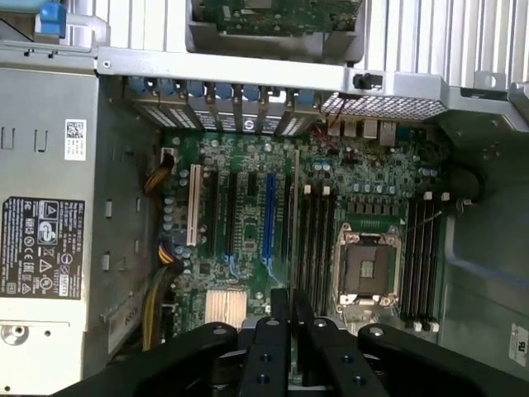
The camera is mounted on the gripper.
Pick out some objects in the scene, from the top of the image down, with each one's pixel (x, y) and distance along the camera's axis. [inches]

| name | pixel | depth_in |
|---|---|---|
| green circuit board | [265, 17] | 12.7 |
| white PCI slot | [196, 174] | 13.5 |
| black RAM slot | [232, 187] | 13.9 |
| black RAM slot | [252, 187] | 13.8 |
| black RAM slot | [305, 203] | 14.2 |
| black RAM slot | [212, 204] | 13.9 |
| black RAM slot | [430, 206] | 14.4 |
| green circuit board | [252, 217] | 14.1 |
| black RAM slot | [287, 222] | 14.2 |
| black RAM slot | [436, 223] | 14.5 |
| black RAM slot | [318, 230] | 14.3 |
| blue PCIe slot | [268, 237] | 14.0 |
| black RAM slot | [417, 255] | 14.6 |
| CPU socket | [366, 265] | 14.5 |
| black RAM slot | [406, 298] | 14.6 |
| beige heatsink | [229, 307] | 14.0 |

